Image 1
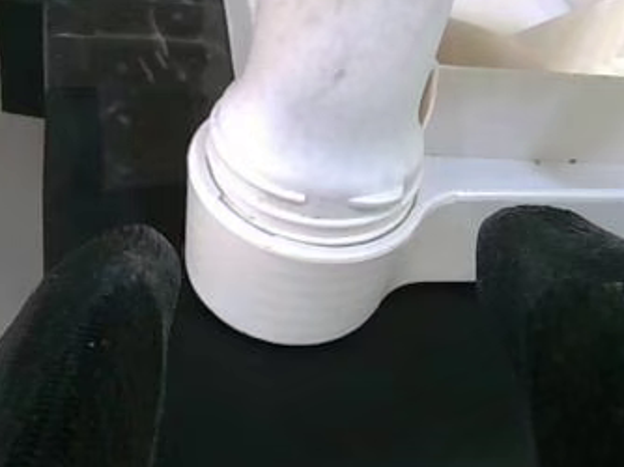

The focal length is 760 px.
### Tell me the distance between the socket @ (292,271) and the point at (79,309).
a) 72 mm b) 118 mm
b

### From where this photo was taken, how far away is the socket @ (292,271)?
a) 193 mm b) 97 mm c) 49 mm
a

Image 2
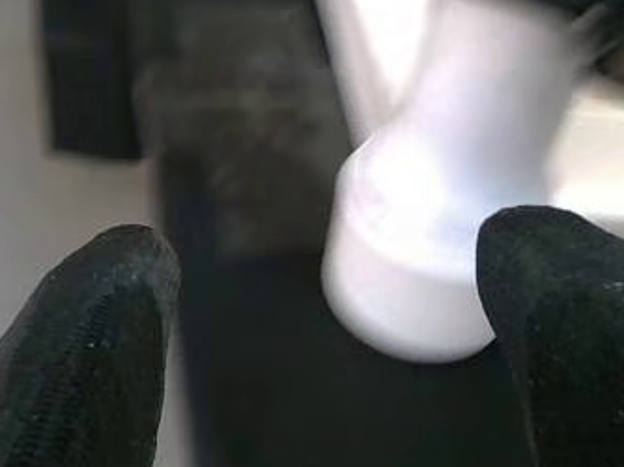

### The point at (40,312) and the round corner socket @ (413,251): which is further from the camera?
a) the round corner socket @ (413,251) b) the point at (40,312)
a

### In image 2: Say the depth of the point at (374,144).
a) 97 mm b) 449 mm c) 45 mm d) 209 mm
d

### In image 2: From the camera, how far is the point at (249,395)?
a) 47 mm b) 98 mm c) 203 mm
c

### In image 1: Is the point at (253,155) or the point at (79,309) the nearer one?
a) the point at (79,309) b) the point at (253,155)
a

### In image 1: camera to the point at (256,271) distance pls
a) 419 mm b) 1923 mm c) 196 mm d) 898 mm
c

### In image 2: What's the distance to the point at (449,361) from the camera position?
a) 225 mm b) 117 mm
a

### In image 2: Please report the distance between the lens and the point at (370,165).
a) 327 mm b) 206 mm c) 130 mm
b

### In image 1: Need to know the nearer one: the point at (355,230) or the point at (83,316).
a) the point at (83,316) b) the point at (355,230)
a

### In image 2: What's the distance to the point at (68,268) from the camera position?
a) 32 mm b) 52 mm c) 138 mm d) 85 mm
d

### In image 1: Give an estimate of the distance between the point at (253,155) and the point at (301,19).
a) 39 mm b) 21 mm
a

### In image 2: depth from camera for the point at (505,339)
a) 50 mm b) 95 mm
b

